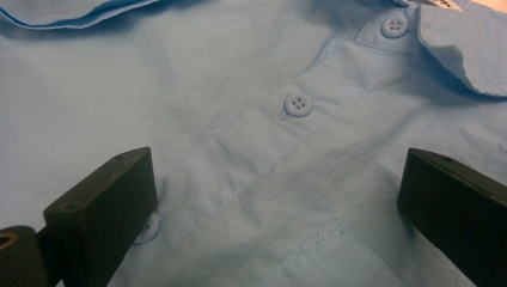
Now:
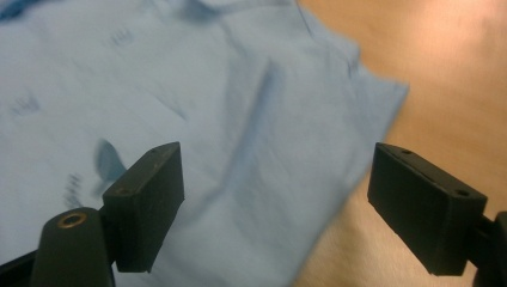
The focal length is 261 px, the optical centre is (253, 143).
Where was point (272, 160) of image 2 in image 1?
hidden
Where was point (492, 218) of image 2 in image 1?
out of view
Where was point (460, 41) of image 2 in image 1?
out of view
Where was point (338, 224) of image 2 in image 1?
out of view
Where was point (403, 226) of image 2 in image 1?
on the gripper
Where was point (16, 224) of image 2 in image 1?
hidden
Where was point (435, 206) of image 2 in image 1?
on the gripper
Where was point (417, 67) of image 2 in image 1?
out of view
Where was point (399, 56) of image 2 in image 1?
out of view
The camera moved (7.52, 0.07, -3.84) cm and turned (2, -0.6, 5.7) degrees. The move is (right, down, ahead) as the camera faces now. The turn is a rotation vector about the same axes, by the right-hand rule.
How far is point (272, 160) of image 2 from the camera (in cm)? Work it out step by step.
Match in image 1: hidden, so can't triangulate
Depth by eye ≈ 13.8 cm
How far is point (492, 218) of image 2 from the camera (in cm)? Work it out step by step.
Match in image 1: out of view, so can't triangulate
Depth by eye ≈ 11.7 cm
